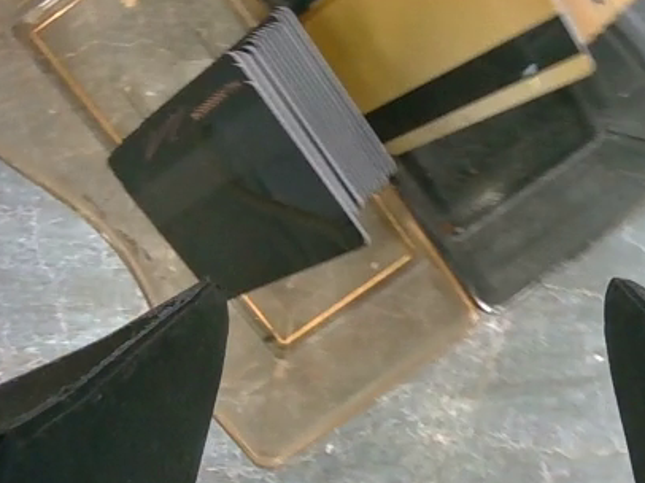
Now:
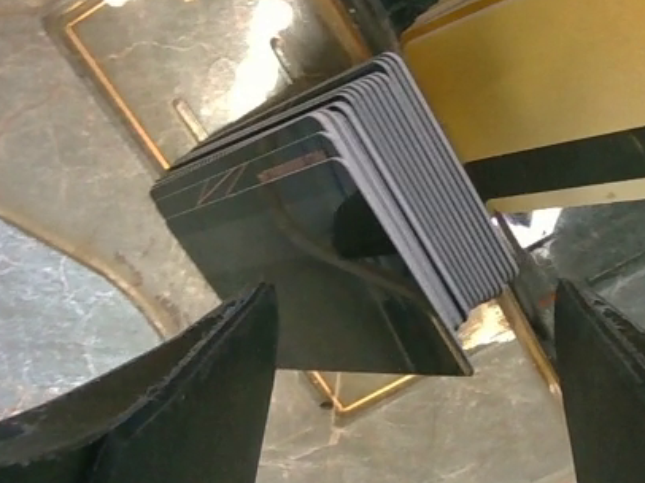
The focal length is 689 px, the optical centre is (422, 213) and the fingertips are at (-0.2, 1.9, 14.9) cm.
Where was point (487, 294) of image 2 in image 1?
[374, 186]
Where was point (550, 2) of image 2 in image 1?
out of view
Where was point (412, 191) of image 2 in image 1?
[307, 105]
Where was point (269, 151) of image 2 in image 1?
[199, 93]
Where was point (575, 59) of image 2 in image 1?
[421, 12]
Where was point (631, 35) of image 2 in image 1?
out of view
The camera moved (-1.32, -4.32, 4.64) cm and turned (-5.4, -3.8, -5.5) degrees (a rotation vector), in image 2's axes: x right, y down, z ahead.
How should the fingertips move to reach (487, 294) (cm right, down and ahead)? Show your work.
Match in image 1: (374, 186)
Lens distortion: small
Corrected for the turn = (374, 186) rotated by (5.4, 3.8, 5.5) degrees = (425, 118)
Shift in y = 118 - 294 = -176 px
Pixels from centre = 118 - 213 = -95 px
Depth = (focal length × move down - pixels from centre × move ahead) / shift = (689 × (-4.32) - (-95) × 4.64) / (-176) = (-2976.48 - (-440.8)) / (-176) = -2535.68 / (-176) = 14.4 cm
Right of the camera = (x - centre x) × depth / focal length = (487 - 422) × 14.4 / 689 = 1.4 cm
Down from the camera = (y - centre y) × depth / focal length = (294 - 213) × 14.4 / 689 = 1.7 cm
Offset = (right, down, depth) - fingertips = (1.4, 1.7, 14.4) - (-0.2, 1.9, 14.9) = (1.6, -0.2, -0.5) cm
Would closing now pinch that exact spot? yes
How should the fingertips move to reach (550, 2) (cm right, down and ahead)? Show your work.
Match in image 1: out of view, so can't triangulate
Estimated depth ≈ 14.2 cm
Right of the camera = (x - centre x) × depth / focal length = (550 - 422) × 14.2 / 689 = 2.6 cm
Down from the camera = (y - centre y) × depth / focal length = (2 - 213) × 14.2 / 689 = -4.3 cm
Offset = (right, down, depth) - fingertips = (2.6, -4.3, 14.2) - (-0.2, 1.9, 14.9) = (2.8, -6.2, -0.7) cm
Would closing now pinch that exact spot? no
